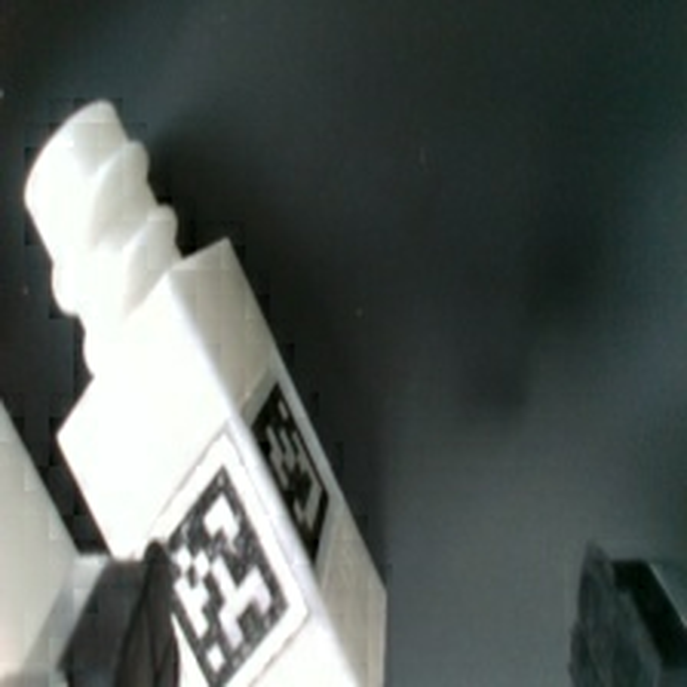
> How far does the point at [19, 443] lie from the point of view of this shot in inches? No need to be exact. Format: JSON
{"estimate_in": 5}
> How far away does the point at [498, 50] sit from the point where this was shot in inches? No need to be exact. Format: JSON
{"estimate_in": 4}
> Camera distance of the point at [274, 32] in inches? No need to be exact. Format: JSON
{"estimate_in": 4}
> Q: distance between the point at [470, 99] and the point at [102, 384] in inches? No need to be exact. Format: JSON
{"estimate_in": 3}
> What depth does the camera see the point at [4, 578] at in inches? No need to be exact. Format: JSON
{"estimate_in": 4}
> Let me know the depth of the point at [185, 127]. [inches] No need to be exact. Format: JSON
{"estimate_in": 4}
